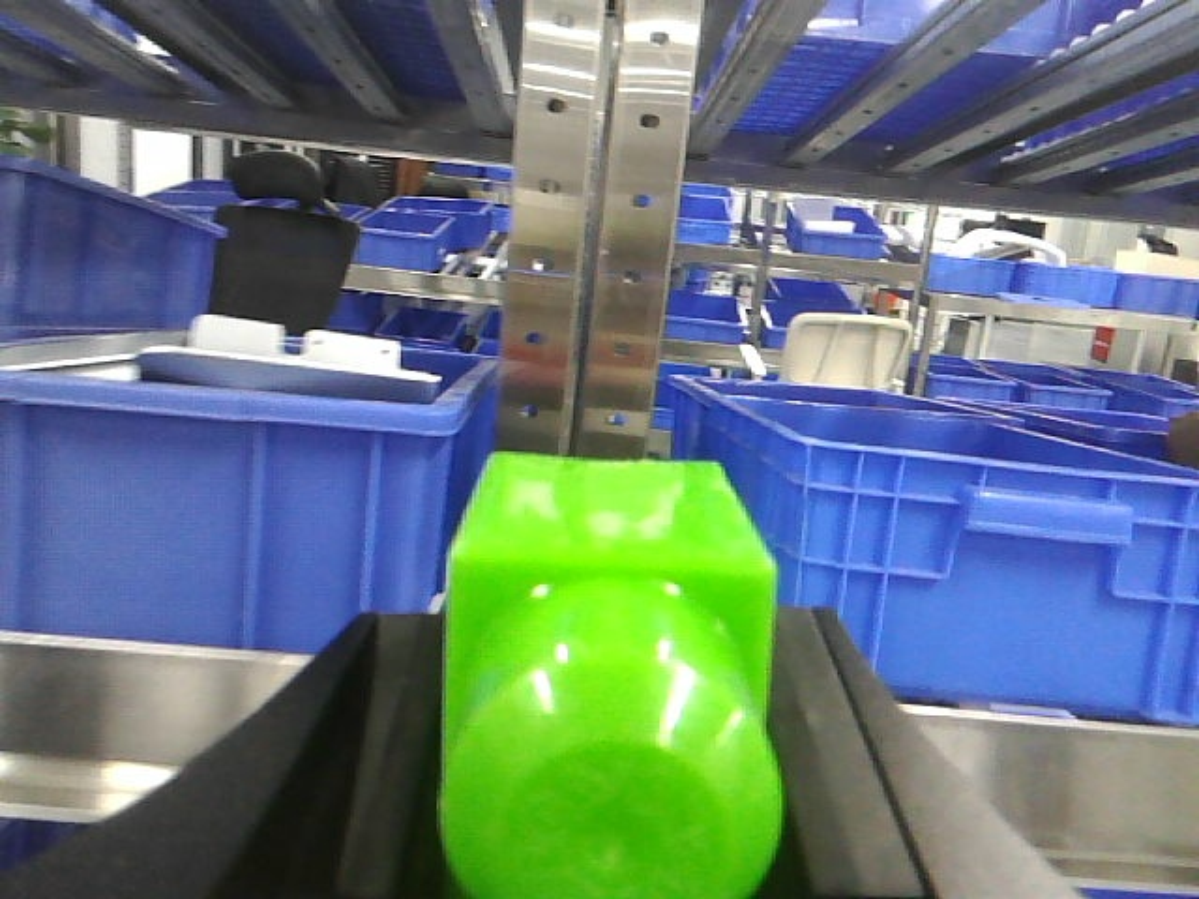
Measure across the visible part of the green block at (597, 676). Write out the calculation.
Real size ≈ 3.0 cm
Edges: (444, 676), (770, 676)
Size in pixels = 770 − 444 = 326 px
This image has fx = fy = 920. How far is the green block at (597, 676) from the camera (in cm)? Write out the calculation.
Depth = focal length × real size / size in pixels = 920 × 3.0 / 326 = 8.5 cm
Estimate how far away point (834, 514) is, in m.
0.562
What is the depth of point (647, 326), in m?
0.594
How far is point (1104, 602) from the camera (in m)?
0.574
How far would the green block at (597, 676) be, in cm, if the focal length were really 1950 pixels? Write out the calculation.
Depth = focal length × real size / size in pixels = 1950 × 3.0 / 326 = 17.9 cm
